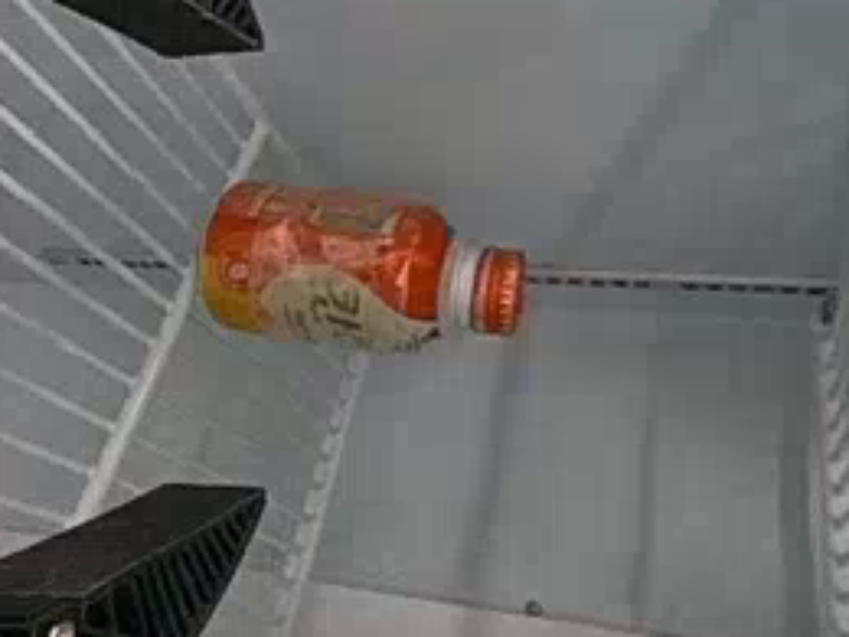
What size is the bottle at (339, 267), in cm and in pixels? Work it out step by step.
Actual size ≈ 12.8 cm
Opposite edges: (204, 249), (525, 292)
Size in the image = √((525 - 204)² + (292 - 249)²) = 324 px
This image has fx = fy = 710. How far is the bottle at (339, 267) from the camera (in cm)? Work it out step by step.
Distance from the camera = focal length × actual size / size in the image = 710 × 12.8 / 324 = 28.0 cm
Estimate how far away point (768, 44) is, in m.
0.268
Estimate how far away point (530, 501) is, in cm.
41.0
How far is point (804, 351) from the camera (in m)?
0.424
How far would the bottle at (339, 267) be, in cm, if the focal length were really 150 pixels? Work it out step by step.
Distance from the camera = focal length × actual size / size in the image = 150 × 12.8 / 324 = 5.9 cm
